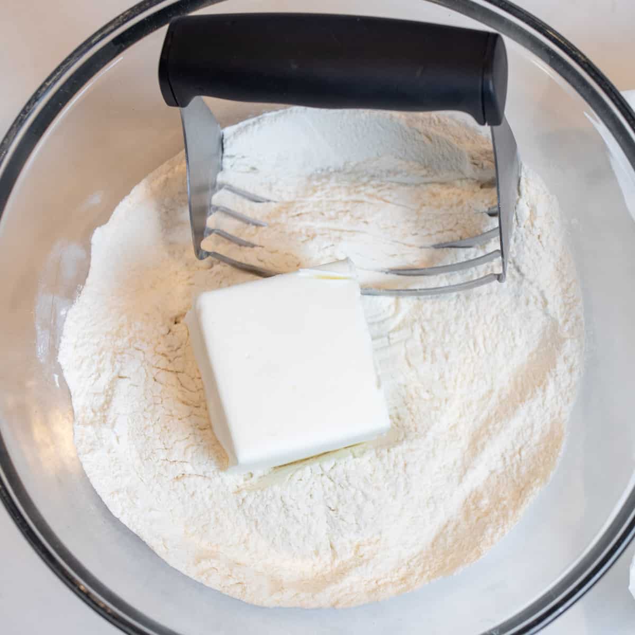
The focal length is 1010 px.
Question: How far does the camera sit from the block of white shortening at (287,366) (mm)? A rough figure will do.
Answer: 346 mm.

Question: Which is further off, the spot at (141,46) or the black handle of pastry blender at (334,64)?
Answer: The spot at (141,46).

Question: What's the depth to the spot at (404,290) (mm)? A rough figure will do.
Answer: 363 mm.

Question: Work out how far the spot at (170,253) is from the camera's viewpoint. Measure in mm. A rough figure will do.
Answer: 383 mm.

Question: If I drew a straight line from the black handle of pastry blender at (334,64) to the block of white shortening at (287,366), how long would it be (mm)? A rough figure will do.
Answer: 102 mm.

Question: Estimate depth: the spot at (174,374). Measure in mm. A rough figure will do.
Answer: 369 mm.

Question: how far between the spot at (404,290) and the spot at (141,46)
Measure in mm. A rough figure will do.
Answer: 136 mm.

